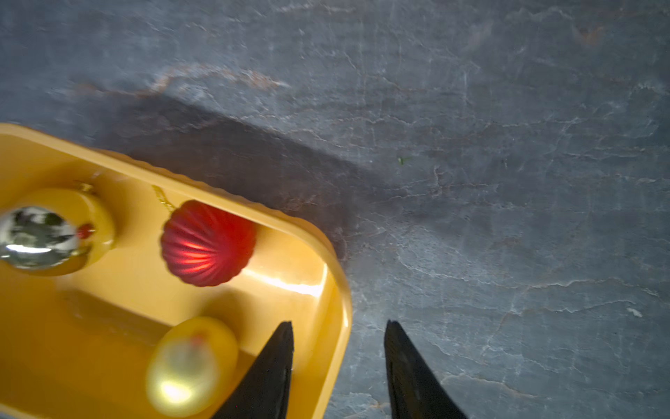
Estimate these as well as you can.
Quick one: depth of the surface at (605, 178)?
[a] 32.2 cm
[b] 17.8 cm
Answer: b
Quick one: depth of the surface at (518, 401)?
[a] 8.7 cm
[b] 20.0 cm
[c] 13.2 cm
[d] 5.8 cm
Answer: b
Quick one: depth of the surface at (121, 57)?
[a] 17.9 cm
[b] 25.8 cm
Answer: a
